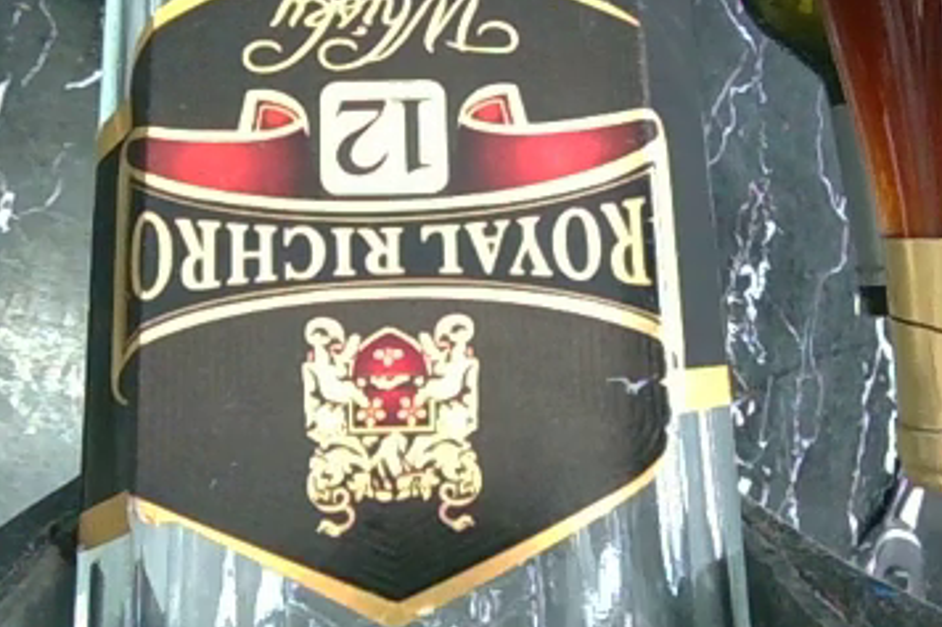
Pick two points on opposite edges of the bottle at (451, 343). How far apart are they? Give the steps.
Actual size ≈ 6.1 cm
Edges: (91, 343), (723, 343)
Size in the image = 723 - 91 = 632 px
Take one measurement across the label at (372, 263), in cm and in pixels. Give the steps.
Actual size ≈ 6.0 cm
Edges: (98, 251), (716, 279)
Size in the image = √((716 - 98)² + (279 - 251)²) = 619 px
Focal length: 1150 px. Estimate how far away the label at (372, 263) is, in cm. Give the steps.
Depth = focal length × actual size / size in the image = 1150 × 6.0 / 619 = 11.1 cm
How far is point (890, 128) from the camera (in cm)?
26.2
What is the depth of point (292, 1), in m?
0.114
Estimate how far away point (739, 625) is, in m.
0.105
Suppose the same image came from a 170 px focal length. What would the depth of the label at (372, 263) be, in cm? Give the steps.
Depth = focal length × actual size / size in the image = 170 × 6.0 / 619 = 1.6 cm
